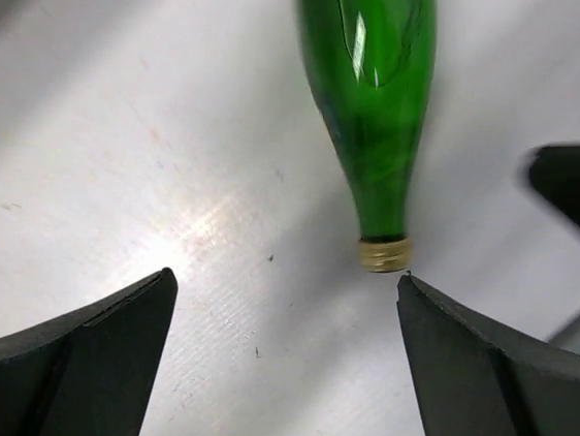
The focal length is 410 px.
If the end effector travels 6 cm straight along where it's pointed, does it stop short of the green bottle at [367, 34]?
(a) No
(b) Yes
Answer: b
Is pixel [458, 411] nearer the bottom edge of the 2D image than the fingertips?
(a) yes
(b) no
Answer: a
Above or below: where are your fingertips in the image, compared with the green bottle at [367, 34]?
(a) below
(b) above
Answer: a
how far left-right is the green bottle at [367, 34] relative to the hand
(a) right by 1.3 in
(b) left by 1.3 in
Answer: a
